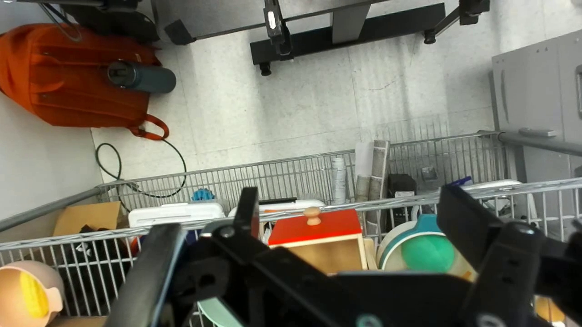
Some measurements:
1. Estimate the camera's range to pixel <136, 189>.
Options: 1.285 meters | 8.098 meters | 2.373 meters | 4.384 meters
1.285 meters
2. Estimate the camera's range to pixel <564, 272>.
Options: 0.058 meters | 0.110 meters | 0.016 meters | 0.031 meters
0.110 meters
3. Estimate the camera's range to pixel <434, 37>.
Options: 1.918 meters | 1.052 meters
1.052 meters
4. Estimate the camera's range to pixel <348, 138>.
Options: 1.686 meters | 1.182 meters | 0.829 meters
1.182 meters
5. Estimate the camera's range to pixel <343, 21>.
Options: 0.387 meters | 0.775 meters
0.775 meters
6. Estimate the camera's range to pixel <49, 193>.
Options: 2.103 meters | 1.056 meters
1.056 meters
